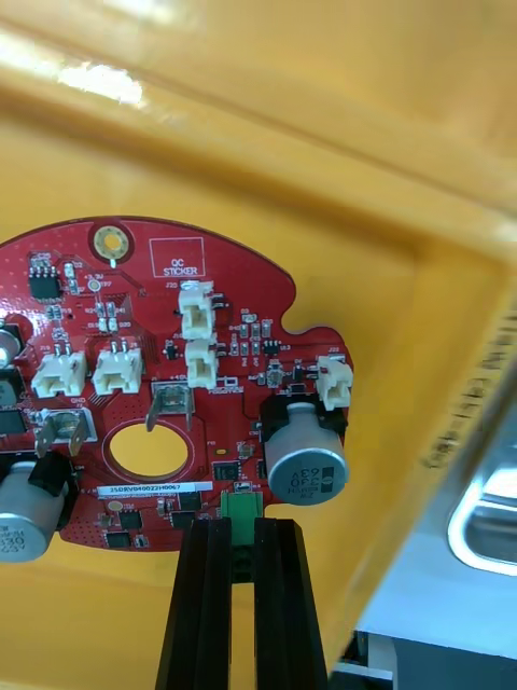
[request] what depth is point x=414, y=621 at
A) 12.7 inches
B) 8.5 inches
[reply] A
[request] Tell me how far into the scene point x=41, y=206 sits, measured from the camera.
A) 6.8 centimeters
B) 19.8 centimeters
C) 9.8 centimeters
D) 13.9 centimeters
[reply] B
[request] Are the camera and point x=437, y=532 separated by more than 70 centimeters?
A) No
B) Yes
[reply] A
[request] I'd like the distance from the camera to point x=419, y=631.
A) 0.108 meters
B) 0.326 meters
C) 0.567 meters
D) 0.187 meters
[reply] B
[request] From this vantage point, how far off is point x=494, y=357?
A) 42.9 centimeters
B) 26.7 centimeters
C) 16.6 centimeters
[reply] C
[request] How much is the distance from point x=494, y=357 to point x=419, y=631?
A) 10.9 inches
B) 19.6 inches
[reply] A
